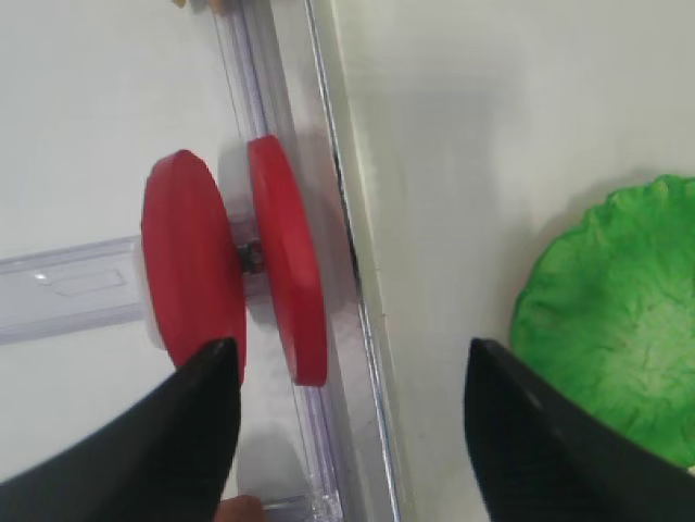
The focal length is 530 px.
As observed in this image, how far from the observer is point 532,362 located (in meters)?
0.210

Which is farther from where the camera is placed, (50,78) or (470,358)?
(50,78)

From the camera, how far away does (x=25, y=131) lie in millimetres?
213

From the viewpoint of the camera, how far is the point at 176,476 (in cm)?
8.3

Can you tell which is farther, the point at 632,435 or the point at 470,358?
the point at 632,435

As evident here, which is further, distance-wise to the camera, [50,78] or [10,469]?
[10,469]

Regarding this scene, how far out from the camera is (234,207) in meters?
0.220

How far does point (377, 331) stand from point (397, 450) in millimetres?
53

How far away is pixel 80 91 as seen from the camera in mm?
212

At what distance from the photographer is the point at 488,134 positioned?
218mm

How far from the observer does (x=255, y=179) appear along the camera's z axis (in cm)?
16.2

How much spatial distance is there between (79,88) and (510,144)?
6.84 inches

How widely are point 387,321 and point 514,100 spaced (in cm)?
10.5

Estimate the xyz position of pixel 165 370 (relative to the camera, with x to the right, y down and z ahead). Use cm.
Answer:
(-7.8, 5.7, 22.8)

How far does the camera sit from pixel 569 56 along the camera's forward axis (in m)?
0.214

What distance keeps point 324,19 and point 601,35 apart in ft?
0.361

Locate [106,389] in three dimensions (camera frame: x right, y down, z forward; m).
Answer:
(-0.103, 0.065, 0.227)
